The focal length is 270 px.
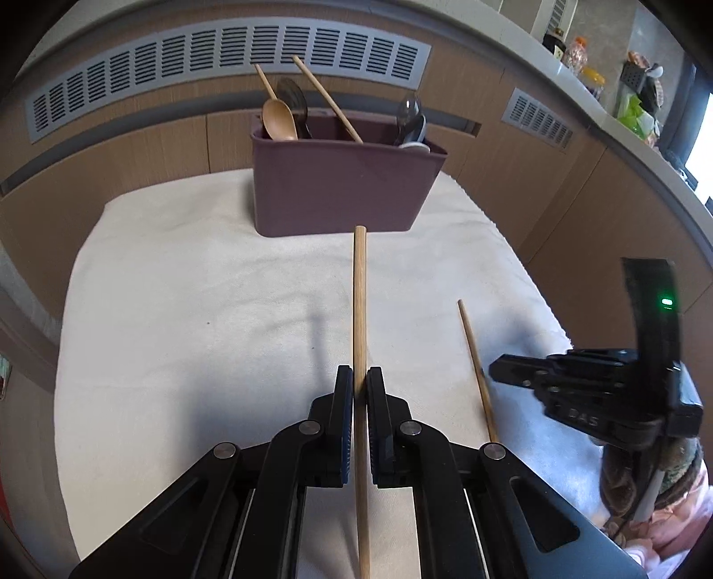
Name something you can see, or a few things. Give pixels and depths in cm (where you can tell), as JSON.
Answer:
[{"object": "smaller vent", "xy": [537, 118], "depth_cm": 37.7}, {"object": "wooden chopstick", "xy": [358, 311], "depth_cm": 13.2}, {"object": "long grey slatted vent", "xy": [223, 58]}, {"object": "white cloth", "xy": [187, 311], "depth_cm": 19.2}, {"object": "grey ledge", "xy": [592, 100]}, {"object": "maroon utensil caddy", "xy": [338, 191], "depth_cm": 23.5}]

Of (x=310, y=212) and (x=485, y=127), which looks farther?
(x=485, y=127)

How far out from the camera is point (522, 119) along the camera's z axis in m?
0.378

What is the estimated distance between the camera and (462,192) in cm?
38.9

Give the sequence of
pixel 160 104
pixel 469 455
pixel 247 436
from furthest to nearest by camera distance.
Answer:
pixel 160 104
pixel 247 436
pixel 469 455

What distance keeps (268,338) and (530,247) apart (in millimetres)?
848

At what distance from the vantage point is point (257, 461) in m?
0.068

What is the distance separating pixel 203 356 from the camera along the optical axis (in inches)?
6.93

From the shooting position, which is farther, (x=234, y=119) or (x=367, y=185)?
(x=234, y=119)

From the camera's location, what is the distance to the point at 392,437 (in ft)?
0.246

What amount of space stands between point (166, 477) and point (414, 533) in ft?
0.553

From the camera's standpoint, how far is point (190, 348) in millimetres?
176

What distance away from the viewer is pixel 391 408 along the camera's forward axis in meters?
0.091

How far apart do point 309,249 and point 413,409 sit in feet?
0.564

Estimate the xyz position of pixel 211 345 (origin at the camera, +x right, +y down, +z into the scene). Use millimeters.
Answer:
(-109, 33, 182)

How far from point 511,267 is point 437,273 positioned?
111mm

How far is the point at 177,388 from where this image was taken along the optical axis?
0.157 meters

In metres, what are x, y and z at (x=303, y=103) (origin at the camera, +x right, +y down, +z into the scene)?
(-0.050, -0.183, 0.202)
